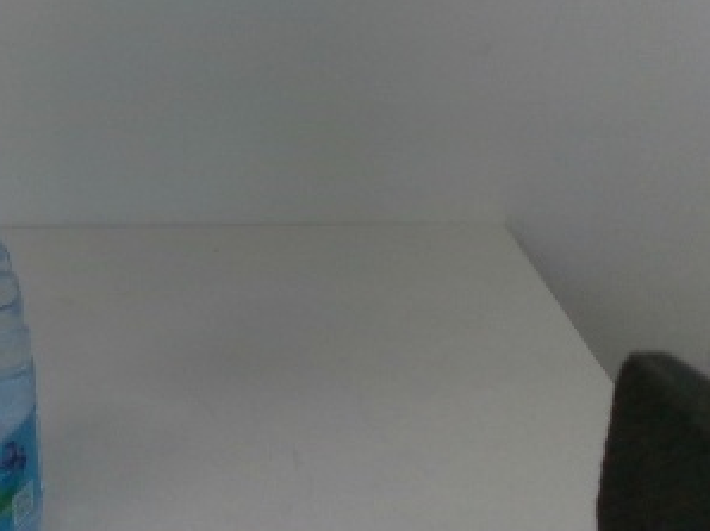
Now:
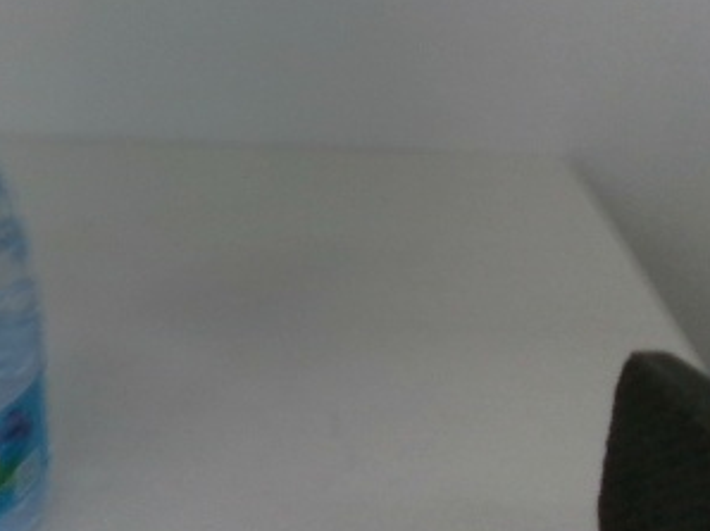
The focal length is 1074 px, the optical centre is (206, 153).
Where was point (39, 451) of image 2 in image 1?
[33, 484]
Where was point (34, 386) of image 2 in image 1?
[29, 423]
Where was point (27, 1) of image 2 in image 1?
[10, 97]
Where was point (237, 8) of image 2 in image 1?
[201, 97]
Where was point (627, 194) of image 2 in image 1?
[566, 256]
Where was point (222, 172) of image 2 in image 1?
[193, 247]
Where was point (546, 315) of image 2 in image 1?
[489, 361]
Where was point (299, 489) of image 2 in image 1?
[267, 516]
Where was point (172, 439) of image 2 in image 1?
[153, 479]
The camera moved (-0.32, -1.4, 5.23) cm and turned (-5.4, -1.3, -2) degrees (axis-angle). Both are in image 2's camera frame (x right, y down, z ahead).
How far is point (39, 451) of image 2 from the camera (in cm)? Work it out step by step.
Match in image 1: (33, 484)
Lens distortion: small
Without the rotation = (33, 484) rotated by (5.4, 1.3, 2) degrees = (52, 369)
Disparity in y = 369 - 451 = -82 px
Pixels from centre = 369 - 153 = 216 px
Depth = (focal length * move down - pixels from centre * move ahead) / disparity = (1074 * (-1.4) - 216 * 5.23) / (-82) = (-1503.6 - 1129.68) / (-82) = -2633.28 / (-82) = 32.1 cm
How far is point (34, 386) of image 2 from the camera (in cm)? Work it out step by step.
Match in image 1: (29, 423)
Lens distortion: small
Without the rotation = (29, 423) rotated by (5.4, 1.3, 2) degrees = (50, 311)
Disparity in y = 311 - 386 = -75 px
Pixels from centre = 311 - 153 = 158 px
Depth = (focal length * move down - pixels from centre * move ahead) / disparity = (1074 * (-1.4) - 158 * 5.23) / (-75) = (-1503.6 - 826.34) / (-75) = -2329.94 / (-75) = 31.1 cm
